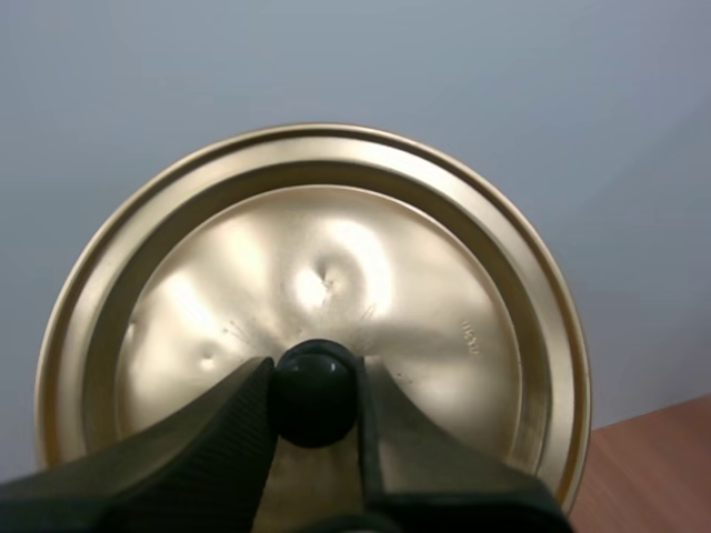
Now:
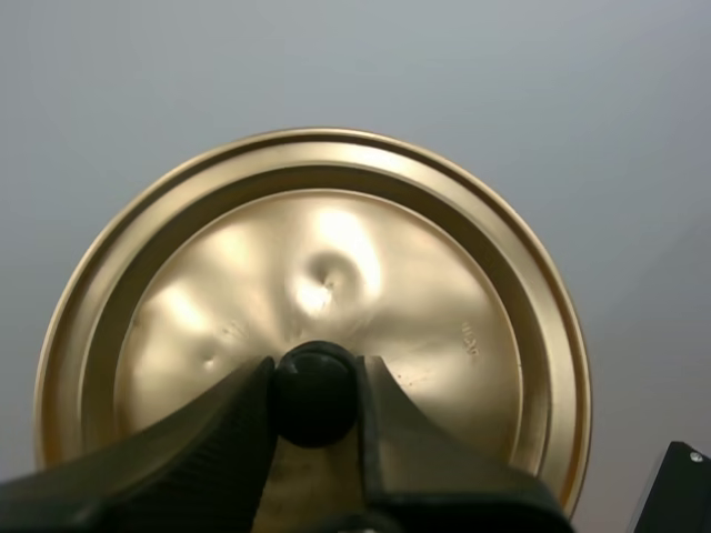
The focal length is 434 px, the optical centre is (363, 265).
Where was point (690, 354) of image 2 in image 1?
[636, 273]
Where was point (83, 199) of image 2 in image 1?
out of view
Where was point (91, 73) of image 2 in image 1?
out of view
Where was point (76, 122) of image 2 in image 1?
out of view
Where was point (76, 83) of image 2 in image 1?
out of view
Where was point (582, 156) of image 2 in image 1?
[567, 41]
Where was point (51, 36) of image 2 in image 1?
out of view
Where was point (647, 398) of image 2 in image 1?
[590, 315]
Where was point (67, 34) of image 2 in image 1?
out of view
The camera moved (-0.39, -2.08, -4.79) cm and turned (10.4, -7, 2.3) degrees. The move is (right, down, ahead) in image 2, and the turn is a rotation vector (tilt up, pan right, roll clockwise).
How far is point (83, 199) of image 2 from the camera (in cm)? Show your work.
Same point in image 1: out of view, so can't triangulate
Depth by eye ≈ 35.7 cm
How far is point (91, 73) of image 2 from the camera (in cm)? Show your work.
Same point in image 1: out of view, so can't triangulate
Depth by eye ≈ 35.4 cm
